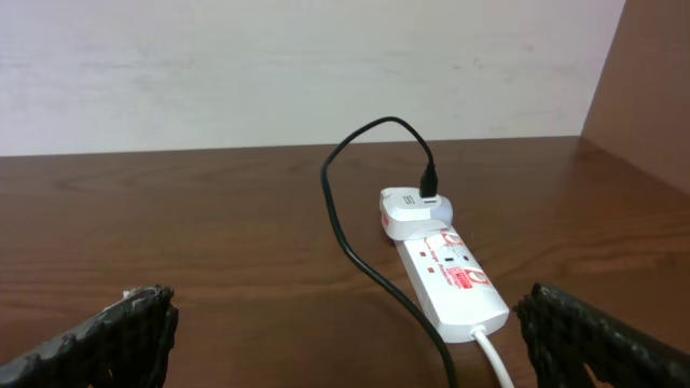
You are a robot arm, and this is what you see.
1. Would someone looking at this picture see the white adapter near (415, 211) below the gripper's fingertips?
No
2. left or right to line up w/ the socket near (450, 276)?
Right
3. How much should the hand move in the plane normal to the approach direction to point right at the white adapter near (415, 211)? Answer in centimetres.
7.1 cm right / 8.9 cm down
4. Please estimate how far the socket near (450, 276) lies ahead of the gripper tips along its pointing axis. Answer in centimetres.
17.3 cm
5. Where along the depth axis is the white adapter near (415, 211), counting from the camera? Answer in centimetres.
34.4 cm
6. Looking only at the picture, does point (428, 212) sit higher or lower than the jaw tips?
Higher
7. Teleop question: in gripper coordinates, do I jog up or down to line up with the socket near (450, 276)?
Down
